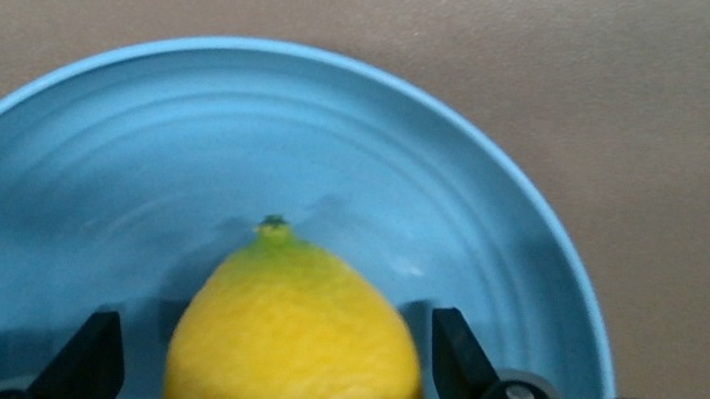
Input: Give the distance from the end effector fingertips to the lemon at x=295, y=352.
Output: Around 6.2 centimeters
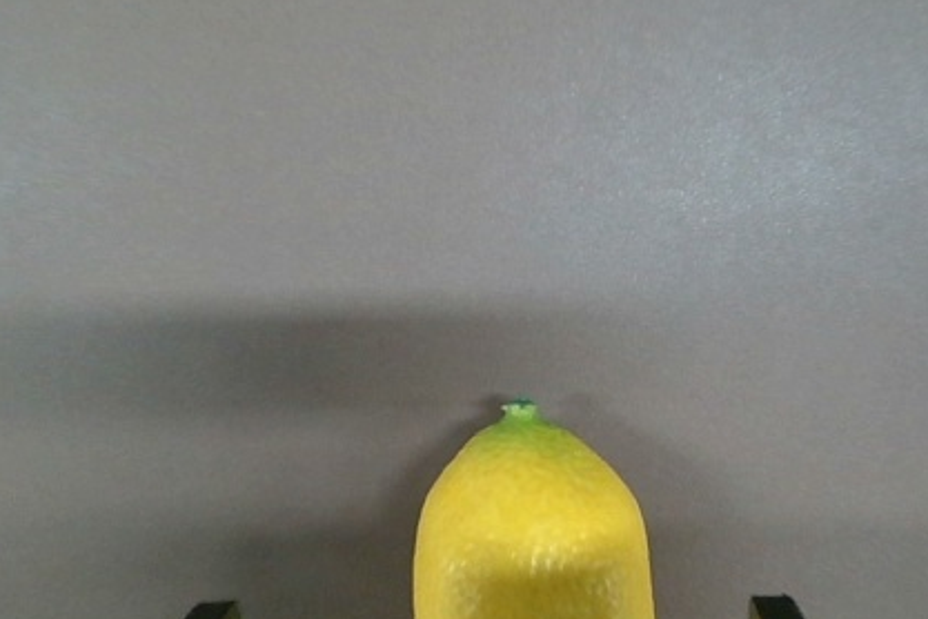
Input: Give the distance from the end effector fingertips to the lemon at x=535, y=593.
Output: Around 2.4 centimeters
